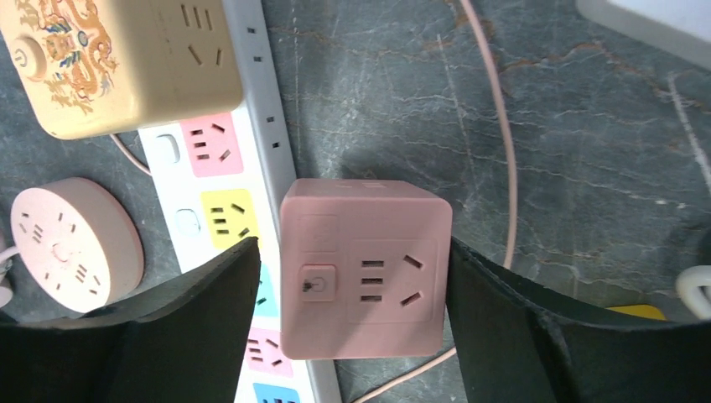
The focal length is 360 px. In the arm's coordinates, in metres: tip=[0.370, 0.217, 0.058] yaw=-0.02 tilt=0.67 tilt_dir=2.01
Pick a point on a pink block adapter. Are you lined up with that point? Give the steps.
Pink block adapter: pixel (366, 228)
Spot straight below the gripper: (349, 243)
Error right in the picture: about 0.015 m
Error up in the picture: about 0.016 m
Picture right, in the arm's axes = (cos(yaw), sin(yaw)) = (cos(-0.02), sin(-0.02)) = (1.000, -0.020)
Picture up, in the arm's axes = (-sin(yaw), cos(yaw)) = (0.020, 1.000)
Move = error right * picture right + error up * picture up = 0.015 * (1.000, -0.020) + 0.016 * (0.020, 1.000) = (0.015, 0.016) m
New position = tip + move = (0.370, 0.217) + (0.015, 0.016) = (0.385, 0.233) m
Distance to move = sqrt(0.015^2 + 0.016^2) = 0.022 m
Lined up (within 0.02 m)? 0.022 >= 0.02, so no
